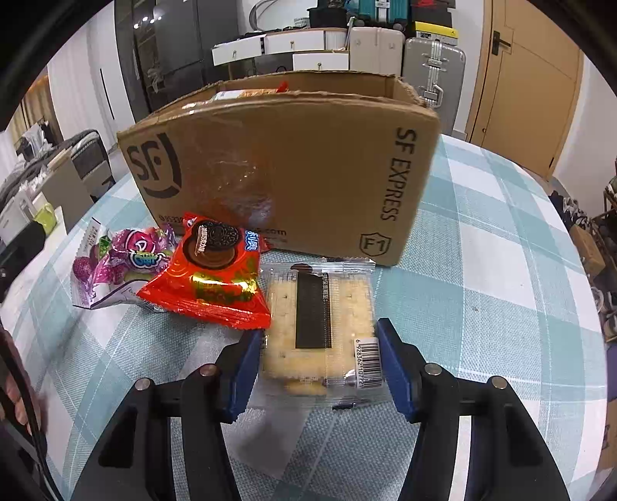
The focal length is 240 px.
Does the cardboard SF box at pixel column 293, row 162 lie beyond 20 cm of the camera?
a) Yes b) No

b) No

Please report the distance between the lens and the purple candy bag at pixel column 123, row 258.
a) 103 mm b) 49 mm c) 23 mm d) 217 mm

a) 103 mm

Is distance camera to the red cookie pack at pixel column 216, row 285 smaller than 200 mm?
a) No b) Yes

b) Yes

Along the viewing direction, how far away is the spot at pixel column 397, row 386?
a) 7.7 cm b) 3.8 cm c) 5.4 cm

a) 7.7 cm

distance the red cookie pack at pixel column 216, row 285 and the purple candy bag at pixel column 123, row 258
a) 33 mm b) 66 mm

b) 66 mm

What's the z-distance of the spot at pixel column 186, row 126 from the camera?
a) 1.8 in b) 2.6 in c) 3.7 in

c) 3.7 in

